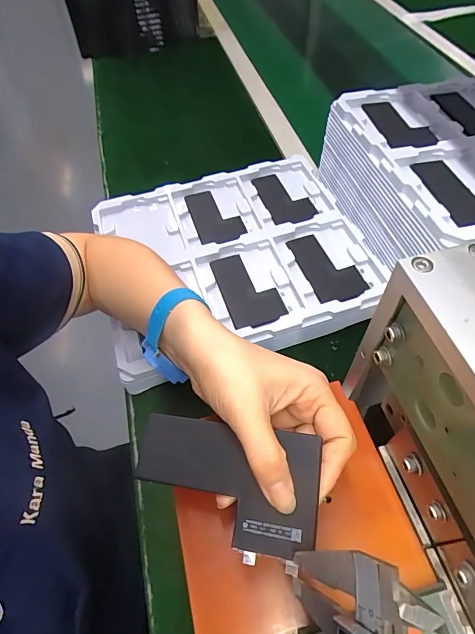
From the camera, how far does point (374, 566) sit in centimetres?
14.5

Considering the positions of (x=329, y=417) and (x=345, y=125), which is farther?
(x=345, y=125)

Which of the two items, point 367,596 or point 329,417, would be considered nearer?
point 367,596

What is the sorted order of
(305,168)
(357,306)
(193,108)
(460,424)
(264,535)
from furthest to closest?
1. (193,108)
2. (305,168)
3. (357,306)
4. (264,535)
5. (460,424)

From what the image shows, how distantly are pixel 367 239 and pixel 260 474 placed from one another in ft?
1.161

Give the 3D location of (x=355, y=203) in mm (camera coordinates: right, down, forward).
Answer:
(149, -144, 488)

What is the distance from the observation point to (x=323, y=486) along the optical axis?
8.15 inches

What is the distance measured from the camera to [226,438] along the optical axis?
0.742ft

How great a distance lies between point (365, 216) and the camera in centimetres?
47.1

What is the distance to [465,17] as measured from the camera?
0.987 metres

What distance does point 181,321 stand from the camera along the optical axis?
0.265 meters

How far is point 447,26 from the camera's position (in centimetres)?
97.0

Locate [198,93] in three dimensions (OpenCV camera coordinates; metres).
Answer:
(-0.082, -0.470, 0.809)

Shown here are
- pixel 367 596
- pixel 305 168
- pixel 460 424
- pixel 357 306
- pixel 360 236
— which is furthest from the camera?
pixel 305 168

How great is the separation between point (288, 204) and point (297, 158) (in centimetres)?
8.6

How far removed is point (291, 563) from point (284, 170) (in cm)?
51.2

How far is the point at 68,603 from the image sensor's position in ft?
0.791

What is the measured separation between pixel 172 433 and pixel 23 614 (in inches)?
5.11

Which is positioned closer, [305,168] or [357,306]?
[357,306]

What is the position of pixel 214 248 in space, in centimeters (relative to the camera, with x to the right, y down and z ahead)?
(-2.9, -8.6, 47.9)

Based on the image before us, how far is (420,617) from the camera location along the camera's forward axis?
126mm

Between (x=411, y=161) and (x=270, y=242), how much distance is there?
0.179m

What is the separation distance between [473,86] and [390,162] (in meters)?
0.245
